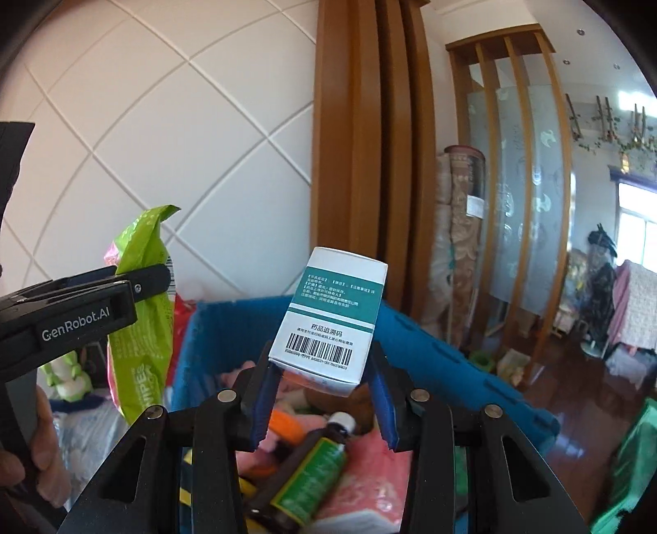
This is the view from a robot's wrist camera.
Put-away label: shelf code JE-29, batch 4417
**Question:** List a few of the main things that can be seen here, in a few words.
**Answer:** Gripper, small box, blue bin, bottle, green packet, wooden slats

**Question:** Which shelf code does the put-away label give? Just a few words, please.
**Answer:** Shelf code JE-29

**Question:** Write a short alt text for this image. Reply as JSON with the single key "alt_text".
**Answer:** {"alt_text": "A black gripper holds a small white and green box above a blue bin of assorted items, beside a white wall and curved wooden slats."}

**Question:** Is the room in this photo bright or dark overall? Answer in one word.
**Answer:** Bright

**Question:** Estimate depth: the point at (377,257). Tell me briefly.
**Answer:** 0.86 meters, roughly.

**Question:** Report the depth value at the blue bin located at (452,362). Answer in a sentence.
**Answer:** The depth is 0.33 meters.

